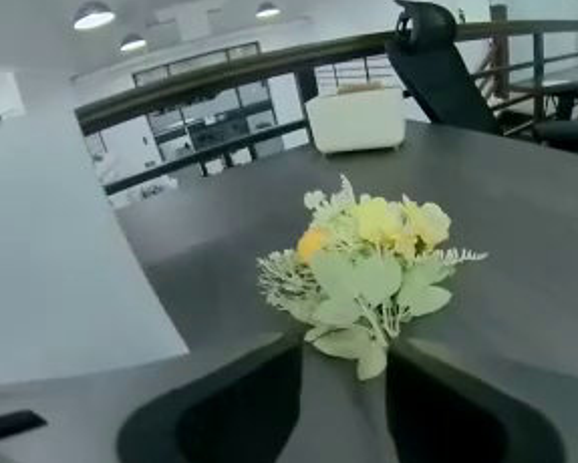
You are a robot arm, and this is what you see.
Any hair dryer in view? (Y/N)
N
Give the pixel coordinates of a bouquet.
(363, 264)
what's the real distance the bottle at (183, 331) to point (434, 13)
not found
